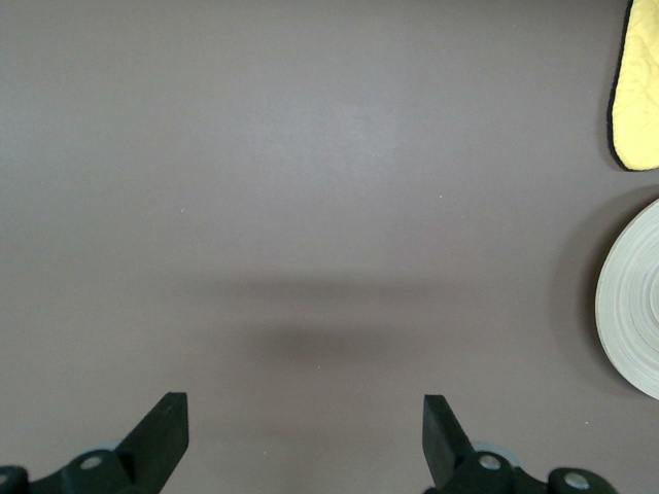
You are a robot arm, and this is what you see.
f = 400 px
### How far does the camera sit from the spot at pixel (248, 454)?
568 mm

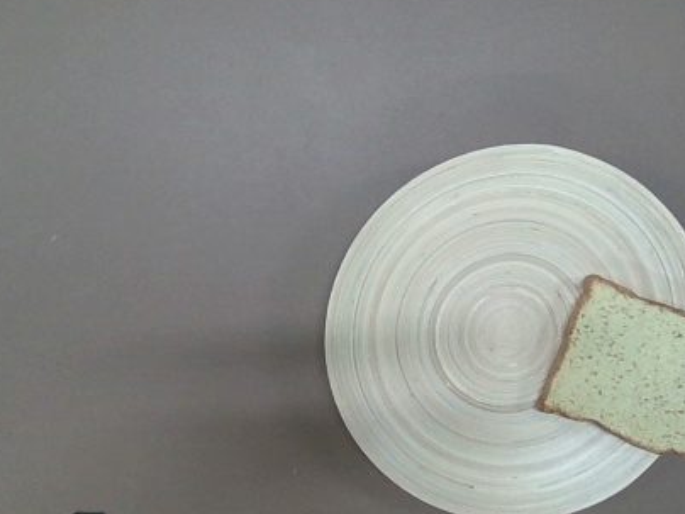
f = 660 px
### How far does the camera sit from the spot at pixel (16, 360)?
552 mm

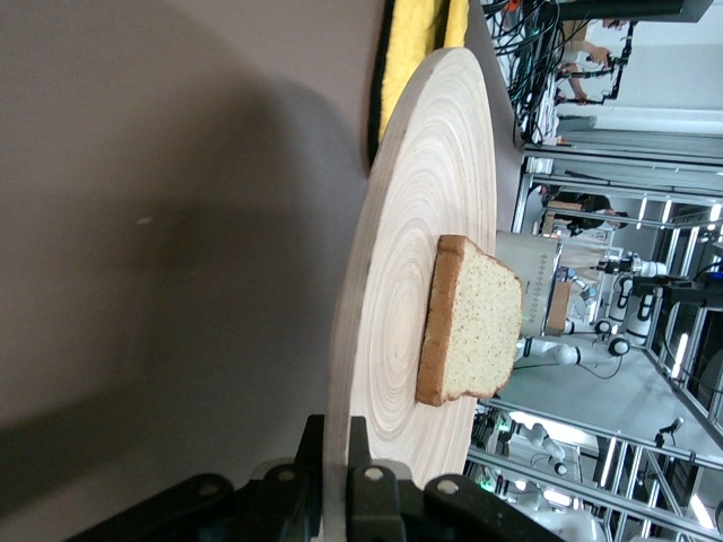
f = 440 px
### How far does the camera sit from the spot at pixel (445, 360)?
291 mm

